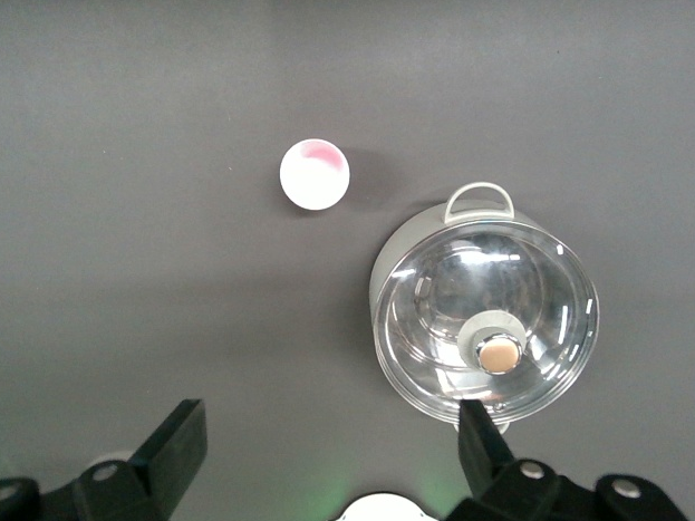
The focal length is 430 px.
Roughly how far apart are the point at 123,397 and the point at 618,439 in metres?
0.757

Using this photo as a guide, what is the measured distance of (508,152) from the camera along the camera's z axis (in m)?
0.536

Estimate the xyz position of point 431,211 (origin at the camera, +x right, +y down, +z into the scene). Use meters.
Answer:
(0.100, -0.059, 0.514)

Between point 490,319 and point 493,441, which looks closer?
point 493,441

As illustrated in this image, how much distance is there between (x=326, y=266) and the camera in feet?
1.931

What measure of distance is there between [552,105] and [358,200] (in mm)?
263

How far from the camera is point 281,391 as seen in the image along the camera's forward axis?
645 mm

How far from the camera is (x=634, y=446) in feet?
2.114

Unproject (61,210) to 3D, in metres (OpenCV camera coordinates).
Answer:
(-0.386, -0.068, 0.583)

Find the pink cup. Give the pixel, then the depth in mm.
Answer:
(315, 173), 523 mm

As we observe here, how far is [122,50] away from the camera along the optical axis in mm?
524

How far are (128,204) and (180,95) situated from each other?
161mm

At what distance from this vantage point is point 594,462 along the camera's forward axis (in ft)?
2.149

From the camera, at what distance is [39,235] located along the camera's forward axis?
0.594 meters

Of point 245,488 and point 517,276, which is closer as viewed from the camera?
point 517,276

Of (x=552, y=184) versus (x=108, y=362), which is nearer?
(x=552, y=184)

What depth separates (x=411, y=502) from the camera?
0.682m

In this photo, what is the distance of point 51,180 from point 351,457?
585mm
